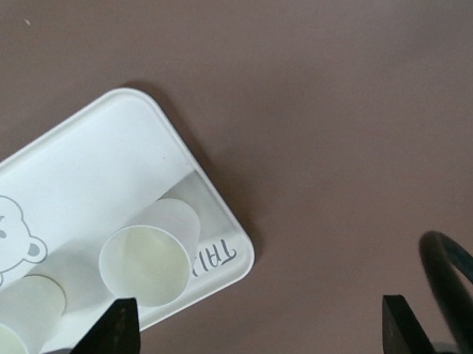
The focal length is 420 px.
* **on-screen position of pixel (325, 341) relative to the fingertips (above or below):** below
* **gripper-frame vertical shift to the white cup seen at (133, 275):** 6.3 cm down
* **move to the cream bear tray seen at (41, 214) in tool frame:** 23.1 cm to the left, 3.1 cm down, 24.5 cm forward
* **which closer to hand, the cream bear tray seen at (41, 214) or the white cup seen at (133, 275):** white cup
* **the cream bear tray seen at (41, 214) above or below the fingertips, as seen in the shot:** above
